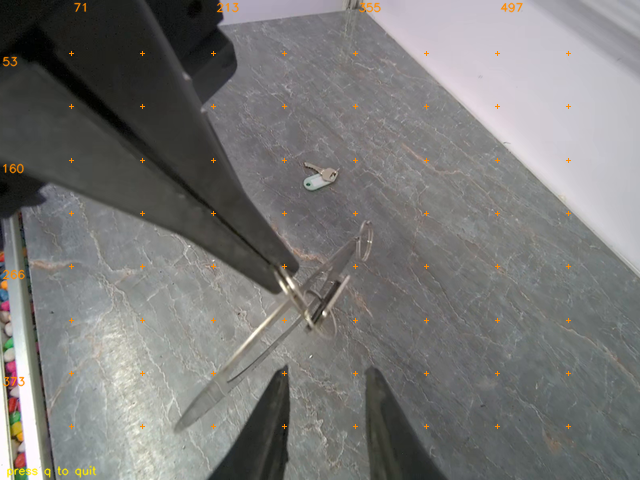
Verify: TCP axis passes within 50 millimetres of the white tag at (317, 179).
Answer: yes
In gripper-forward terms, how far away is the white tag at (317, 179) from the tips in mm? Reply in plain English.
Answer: Roughly 322 millimetres ahead of the tips.
